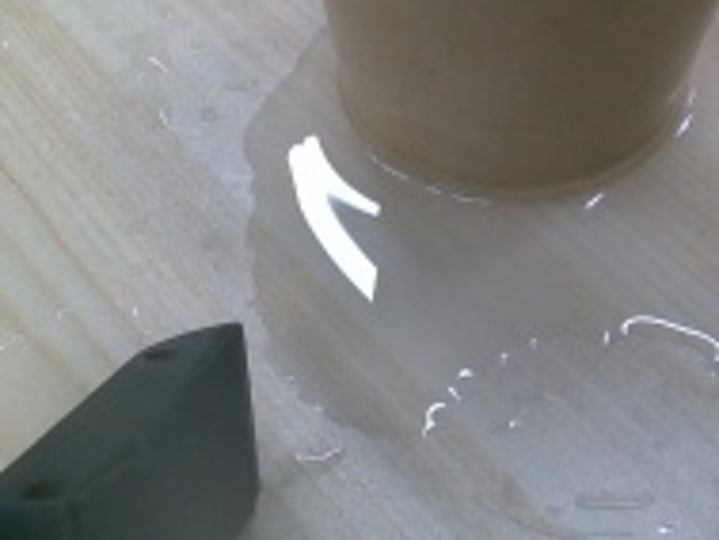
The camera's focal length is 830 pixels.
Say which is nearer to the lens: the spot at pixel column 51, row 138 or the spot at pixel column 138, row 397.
The spot at pixel column 138, row 397
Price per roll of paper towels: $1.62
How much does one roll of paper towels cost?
$1.62
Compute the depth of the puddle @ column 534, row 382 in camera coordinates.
108 millimeters
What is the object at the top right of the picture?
The lower part of a tan, cup-like container
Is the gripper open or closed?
I can't tell for sure, because only one dark finger is in view at the lower left.
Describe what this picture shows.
A tan, round container stands in a clear puddle on a pale wood-grain surface, with a dark gripper finger at the lower left.
